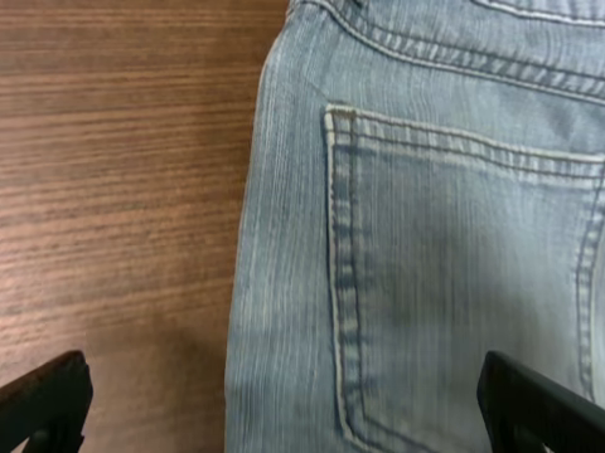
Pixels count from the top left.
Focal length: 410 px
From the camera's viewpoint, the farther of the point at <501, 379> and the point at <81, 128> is the point at <81, 128>.
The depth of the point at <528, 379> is 7.9 centimeters.
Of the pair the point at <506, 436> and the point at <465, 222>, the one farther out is the point at <465, 222>.
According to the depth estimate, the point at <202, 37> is 14.3 centimeters from the camera.
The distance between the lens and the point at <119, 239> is 13.0 centimeters.
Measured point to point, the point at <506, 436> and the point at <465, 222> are 8.7 centimeters apart.
